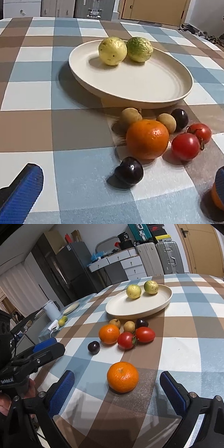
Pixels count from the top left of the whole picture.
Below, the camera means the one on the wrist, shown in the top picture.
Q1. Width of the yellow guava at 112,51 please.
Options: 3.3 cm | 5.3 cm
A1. 5.3 cm

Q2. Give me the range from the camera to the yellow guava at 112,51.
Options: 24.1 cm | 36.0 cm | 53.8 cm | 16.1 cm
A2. 36.0 cm

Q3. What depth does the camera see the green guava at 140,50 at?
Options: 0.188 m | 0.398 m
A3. 0.398 m

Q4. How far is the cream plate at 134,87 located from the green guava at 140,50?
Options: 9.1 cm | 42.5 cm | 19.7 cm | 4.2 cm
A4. 9.1 cm

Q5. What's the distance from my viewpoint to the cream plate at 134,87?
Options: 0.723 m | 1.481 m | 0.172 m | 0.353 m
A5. 0.353 m

